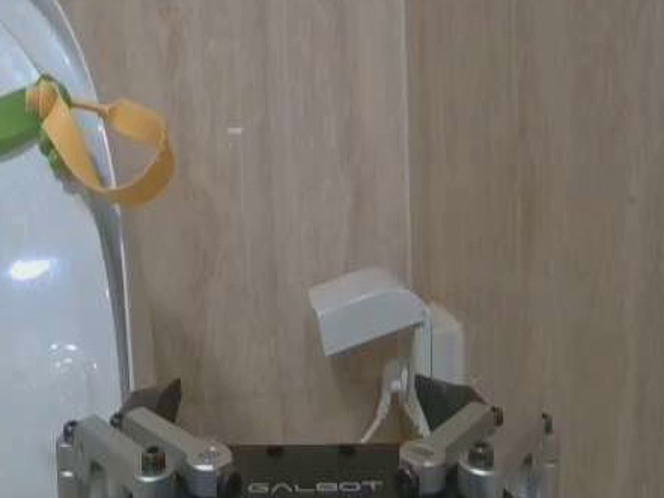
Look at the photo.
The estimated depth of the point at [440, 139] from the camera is 556 mm.
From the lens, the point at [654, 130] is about 306 mm away.
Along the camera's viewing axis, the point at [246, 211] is 599 mm out.
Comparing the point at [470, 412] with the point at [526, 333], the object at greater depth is the point at [526, 333].
